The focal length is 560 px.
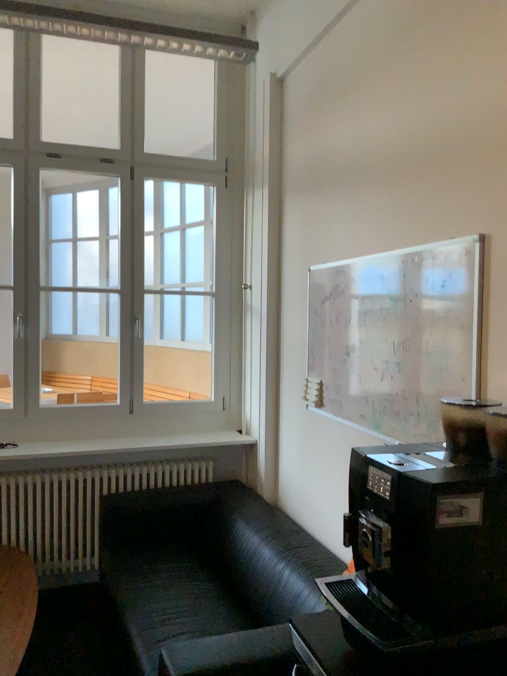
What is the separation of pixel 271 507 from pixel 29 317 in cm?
181

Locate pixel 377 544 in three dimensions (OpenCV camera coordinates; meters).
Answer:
(0.29, 0.49, 1.29)

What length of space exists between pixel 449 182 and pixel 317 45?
130cm

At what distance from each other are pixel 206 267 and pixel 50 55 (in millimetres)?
1867

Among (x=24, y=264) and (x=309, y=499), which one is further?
(x=24, y=264)

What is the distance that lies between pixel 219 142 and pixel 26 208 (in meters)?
1.32

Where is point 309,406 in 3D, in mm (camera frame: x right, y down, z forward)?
(281, 378, 2795)

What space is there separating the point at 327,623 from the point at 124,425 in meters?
2.02

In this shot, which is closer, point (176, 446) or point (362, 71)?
point (362, 71)

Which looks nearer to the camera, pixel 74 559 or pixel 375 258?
pixel 375 258

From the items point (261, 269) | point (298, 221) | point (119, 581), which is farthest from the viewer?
point (261, 269)

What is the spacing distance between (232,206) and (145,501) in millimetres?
1958

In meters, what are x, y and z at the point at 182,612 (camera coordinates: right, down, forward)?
(-0.29, 1.16, 2.31)

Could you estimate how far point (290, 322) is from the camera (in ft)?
9.97

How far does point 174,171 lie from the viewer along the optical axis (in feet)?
12.1

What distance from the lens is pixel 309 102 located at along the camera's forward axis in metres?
2.75

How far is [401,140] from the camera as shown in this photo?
6.55 feet

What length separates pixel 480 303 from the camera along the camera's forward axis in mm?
1602

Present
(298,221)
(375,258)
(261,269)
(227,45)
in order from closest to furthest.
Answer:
(375,258), (227,45), (298,221), (261,269)

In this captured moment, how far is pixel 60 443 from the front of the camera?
3.26 meters

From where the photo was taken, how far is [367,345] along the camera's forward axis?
221cm

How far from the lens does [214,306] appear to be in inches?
151

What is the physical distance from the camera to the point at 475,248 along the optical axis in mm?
1629
